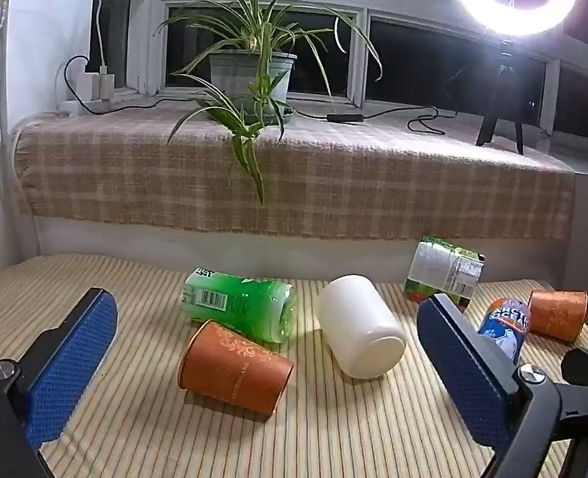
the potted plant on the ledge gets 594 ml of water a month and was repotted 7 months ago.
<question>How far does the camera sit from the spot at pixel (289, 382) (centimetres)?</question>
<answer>35.2 centimeters</answer>
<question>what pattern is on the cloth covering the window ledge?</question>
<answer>a plaid check</answer>
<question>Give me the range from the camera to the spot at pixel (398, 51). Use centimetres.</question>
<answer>116.9 centimeters</answer>
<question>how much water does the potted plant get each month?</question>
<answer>it gets 594 ml of water a month.</answer>
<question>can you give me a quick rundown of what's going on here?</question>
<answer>several drink containers and cups are lying on their sides on a cloth-covered surface, with blue-padded gripper fingers reaching in from the edges. behind them is a raised ledge by dark windows, holding a leafy potted plant, some cables and a bright ring light on a tripod.</answer>
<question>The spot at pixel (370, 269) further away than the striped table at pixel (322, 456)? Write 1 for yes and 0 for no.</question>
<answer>1</answer>
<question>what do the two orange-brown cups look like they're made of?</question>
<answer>paper or card</answer>
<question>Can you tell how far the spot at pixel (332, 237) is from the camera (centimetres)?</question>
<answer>52.9 centimeters</answer>
